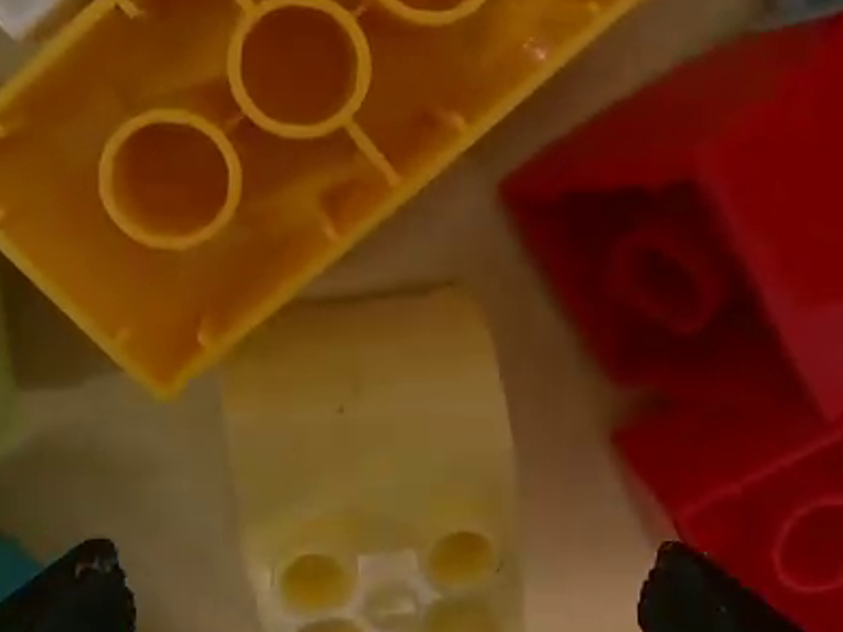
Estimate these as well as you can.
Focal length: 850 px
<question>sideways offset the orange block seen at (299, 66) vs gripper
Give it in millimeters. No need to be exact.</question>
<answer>left by 8</answer>
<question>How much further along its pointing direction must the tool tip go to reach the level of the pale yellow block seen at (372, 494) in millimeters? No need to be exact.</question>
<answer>6</answer>
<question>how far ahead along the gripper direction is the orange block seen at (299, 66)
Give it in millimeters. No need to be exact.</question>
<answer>15</answer>
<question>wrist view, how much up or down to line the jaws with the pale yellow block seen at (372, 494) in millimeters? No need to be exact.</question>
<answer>up by 9</answer>
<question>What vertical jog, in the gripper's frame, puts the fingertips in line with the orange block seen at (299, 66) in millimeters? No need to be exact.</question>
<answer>up by 55</answer>
